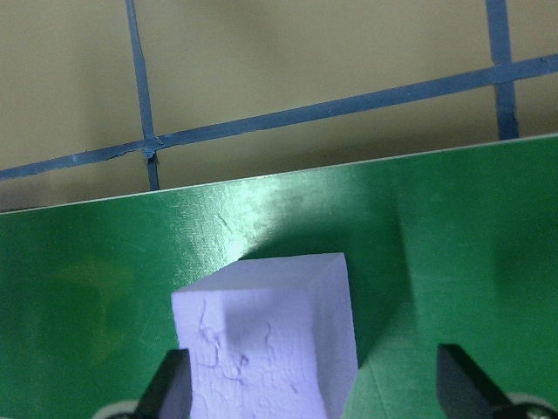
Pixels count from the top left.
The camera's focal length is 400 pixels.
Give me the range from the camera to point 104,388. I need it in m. ~0.256 m.
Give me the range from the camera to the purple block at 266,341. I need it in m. ~0.153 m.
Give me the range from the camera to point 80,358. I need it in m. ~0.261 m.
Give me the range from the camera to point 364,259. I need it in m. ~0.194 m.
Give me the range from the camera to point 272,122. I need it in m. ~0.274 m.
